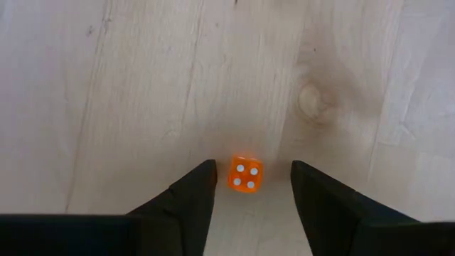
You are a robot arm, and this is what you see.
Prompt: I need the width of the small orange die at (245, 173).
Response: 0.6 inches

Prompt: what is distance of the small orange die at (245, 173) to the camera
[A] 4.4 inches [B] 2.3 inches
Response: A

